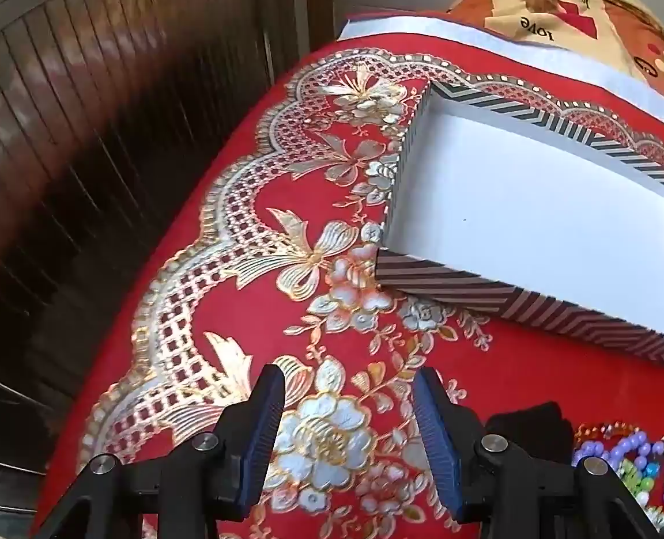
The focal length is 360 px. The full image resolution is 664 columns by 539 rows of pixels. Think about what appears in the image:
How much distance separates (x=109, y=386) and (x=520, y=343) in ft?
0.841

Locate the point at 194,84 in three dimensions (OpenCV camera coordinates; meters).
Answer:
(-0.184, -0.248, 0.405)

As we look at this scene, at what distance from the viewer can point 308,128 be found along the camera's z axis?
12.56 inches

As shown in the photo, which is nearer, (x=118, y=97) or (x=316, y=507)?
(x=316, y=507)

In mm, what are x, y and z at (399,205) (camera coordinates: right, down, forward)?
(46, -45, 243)

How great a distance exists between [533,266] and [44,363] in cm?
43.0

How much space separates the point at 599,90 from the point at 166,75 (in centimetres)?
52.9

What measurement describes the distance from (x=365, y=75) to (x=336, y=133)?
104 millimetres

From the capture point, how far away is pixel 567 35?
33.6cm

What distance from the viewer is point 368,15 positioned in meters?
0.394

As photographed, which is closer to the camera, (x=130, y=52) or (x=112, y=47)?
(x=112, y=47)

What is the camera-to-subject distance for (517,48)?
13.50 inches

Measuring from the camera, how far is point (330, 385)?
18.3 cm

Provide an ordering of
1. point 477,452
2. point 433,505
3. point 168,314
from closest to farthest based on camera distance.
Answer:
point 477,452 → point 433,505 → point 168,314

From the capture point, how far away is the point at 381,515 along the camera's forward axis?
14.2 cm

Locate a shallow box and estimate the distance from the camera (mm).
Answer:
(525, 215), 248 mm

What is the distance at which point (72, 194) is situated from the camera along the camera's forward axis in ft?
0.875

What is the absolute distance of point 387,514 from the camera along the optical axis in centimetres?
14.2
